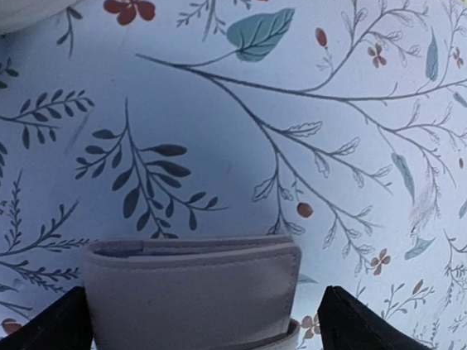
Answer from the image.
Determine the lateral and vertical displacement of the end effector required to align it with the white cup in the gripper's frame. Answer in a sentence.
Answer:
Jog 62 mm left and 103 mm up.
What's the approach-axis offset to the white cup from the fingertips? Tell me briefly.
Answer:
12 mm or so.
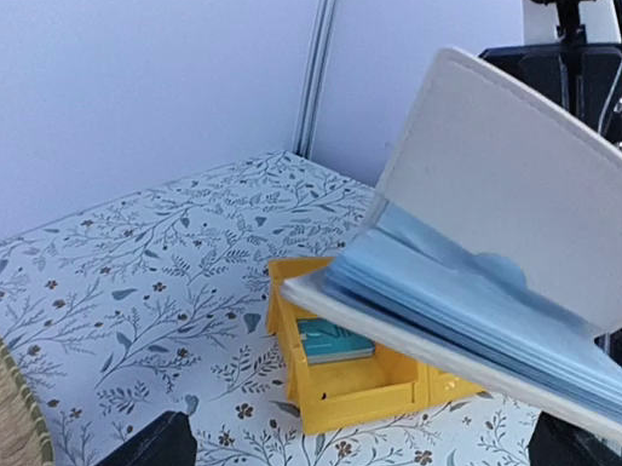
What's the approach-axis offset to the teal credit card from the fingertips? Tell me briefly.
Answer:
265 mm or so.
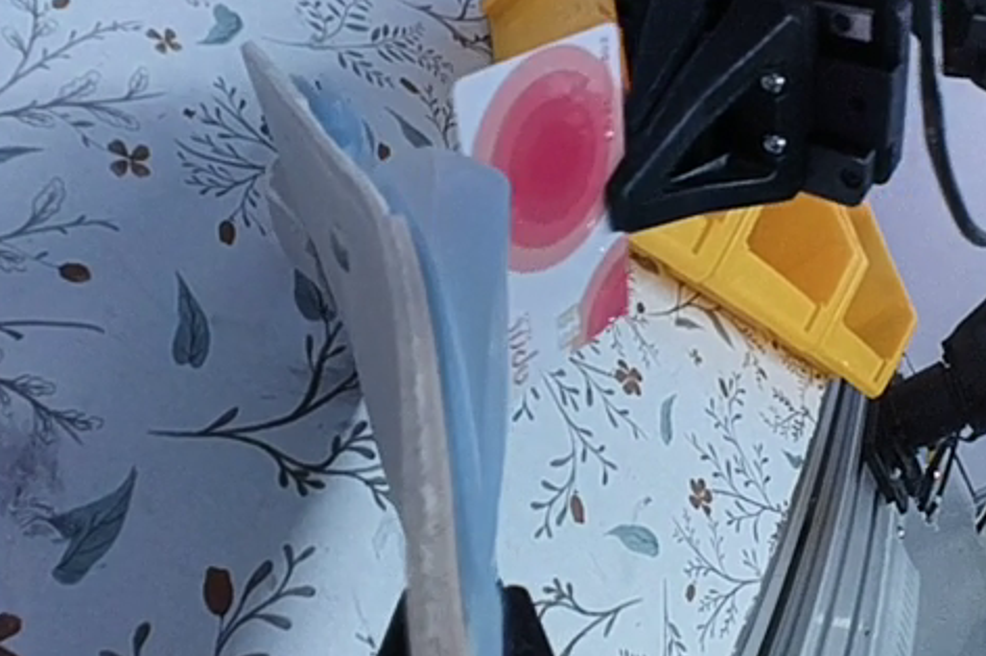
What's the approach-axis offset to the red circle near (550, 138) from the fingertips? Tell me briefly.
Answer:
91 mm or so.
